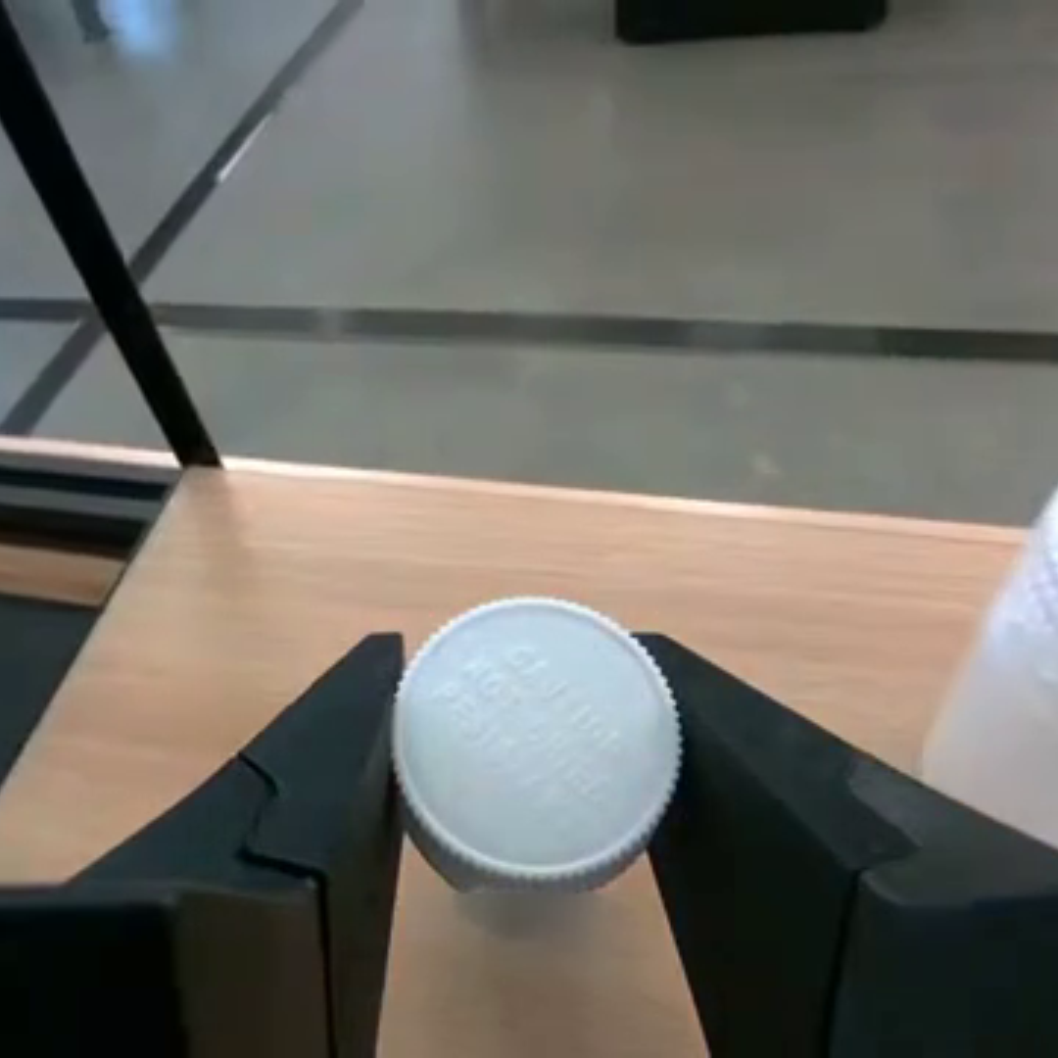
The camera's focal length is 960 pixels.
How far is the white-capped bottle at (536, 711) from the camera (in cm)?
8.6
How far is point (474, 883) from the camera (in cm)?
8.6
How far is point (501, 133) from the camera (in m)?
2.089
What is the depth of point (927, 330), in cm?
147.8
